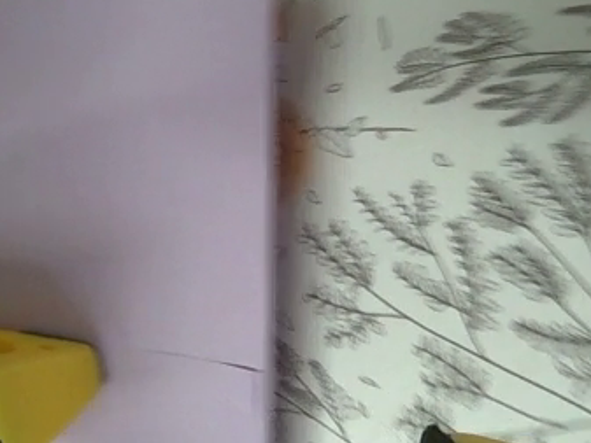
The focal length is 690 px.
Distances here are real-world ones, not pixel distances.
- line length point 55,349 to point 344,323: 8 cm
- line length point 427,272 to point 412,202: 2 cm
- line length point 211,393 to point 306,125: 8 cm
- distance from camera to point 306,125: 19 cm
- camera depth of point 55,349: 18 cm
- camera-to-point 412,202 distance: 17 cm
